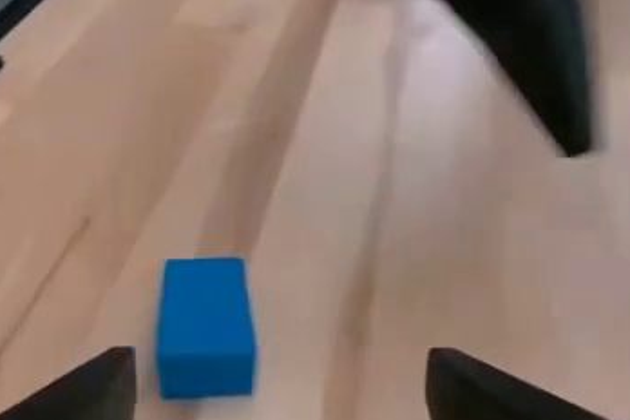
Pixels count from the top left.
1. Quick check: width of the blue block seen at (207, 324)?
About 2.9cm
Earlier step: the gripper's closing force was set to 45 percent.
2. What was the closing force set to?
The closing force was set to 45 percent.
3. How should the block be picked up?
Center the gripper over the block, then close the fingers gently on two opposite sides.
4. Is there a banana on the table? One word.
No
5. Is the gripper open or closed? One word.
Open
